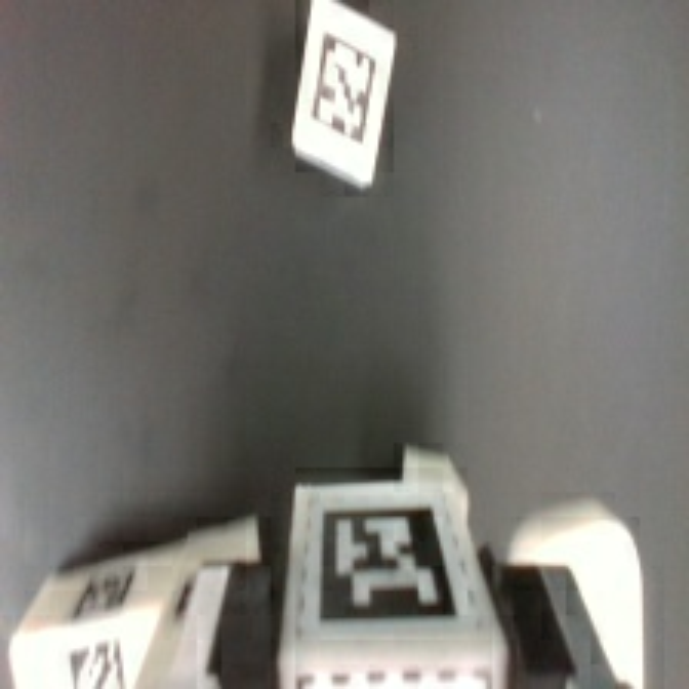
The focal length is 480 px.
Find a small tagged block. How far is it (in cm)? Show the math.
Pixel: (349, 56)
Edge pixels: (299, 86), (384, 99)
Size in pixels = sqrt((384 - 299)^2 + (99 - 86)^2) = 86 px
Actual size: about 3.2 cm
Distance from the camera = focal length * actual size / size in pixels = 480 * 3.2 / 86 = 17.9 cm
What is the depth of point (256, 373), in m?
0.216
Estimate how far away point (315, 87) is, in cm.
17.8
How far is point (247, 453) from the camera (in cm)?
21.8
